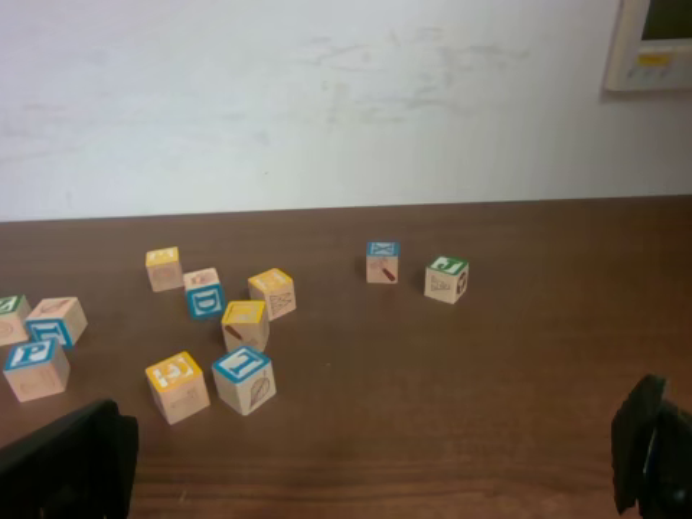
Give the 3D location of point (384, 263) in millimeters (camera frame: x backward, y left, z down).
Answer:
(-468, -38, 4)

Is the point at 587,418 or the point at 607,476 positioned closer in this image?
the point at 607,476

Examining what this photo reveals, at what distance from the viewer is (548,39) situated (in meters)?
0.559

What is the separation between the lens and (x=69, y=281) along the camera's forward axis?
49.8 centimetres

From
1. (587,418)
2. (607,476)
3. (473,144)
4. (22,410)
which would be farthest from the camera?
(473,144)

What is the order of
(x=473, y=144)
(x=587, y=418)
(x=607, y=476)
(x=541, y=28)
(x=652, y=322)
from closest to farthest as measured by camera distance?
(x=607, y=476), (x=587, y=418), (x=652, y=322), (x=541, y=28), (x=473, y=144)

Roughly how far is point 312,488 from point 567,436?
169 mm

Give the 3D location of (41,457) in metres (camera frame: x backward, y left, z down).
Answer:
(-0.069, 0.045, 0.029)

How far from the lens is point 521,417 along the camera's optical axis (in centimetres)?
32.1

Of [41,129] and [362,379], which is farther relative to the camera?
[41,129]

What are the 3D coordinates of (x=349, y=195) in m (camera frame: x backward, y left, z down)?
(-0.648, -0.005, -0.089)

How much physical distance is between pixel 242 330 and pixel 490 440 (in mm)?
199

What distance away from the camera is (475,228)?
585 mm

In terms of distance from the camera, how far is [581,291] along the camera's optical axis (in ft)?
1.491

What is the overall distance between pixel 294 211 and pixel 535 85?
1.151 ft

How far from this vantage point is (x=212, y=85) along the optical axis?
568mm

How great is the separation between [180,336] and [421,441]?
8.90 inches

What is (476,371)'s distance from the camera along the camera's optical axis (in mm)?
362

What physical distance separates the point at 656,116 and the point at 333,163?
43.4 centimetres

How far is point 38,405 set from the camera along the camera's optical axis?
1.125ft

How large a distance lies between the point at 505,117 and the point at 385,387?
16.43 inches

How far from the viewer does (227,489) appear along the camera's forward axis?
0.915 feet
